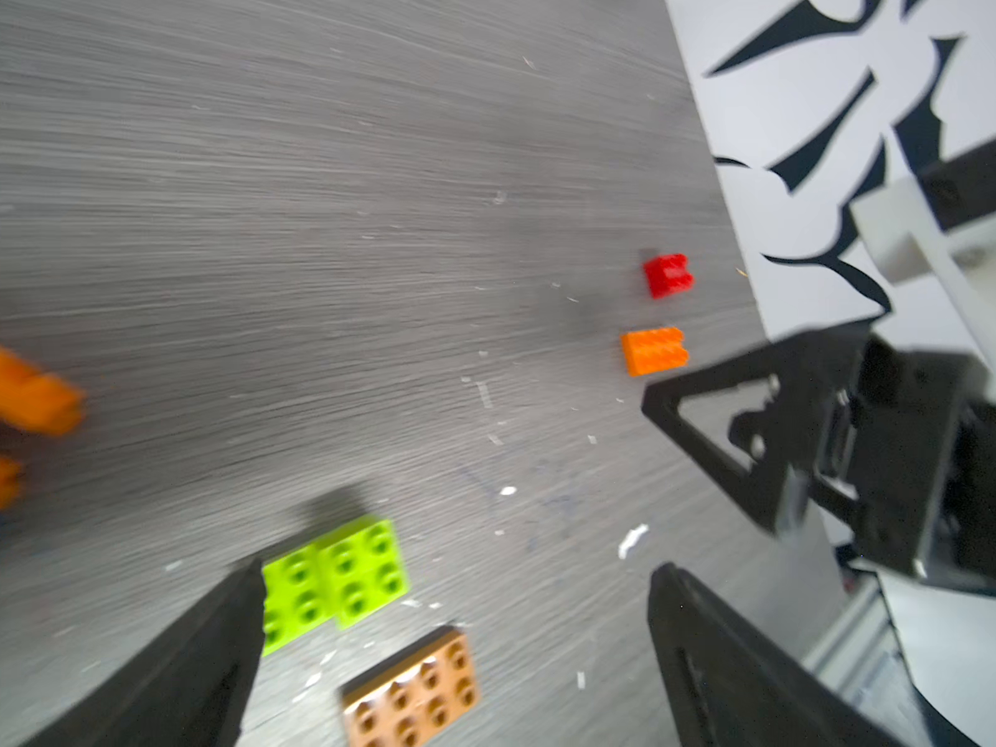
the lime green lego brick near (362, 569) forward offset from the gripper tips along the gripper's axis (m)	0.059
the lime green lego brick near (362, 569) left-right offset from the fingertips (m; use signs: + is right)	-0.036
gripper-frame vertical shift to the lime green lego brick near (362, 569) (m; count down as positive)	0.067
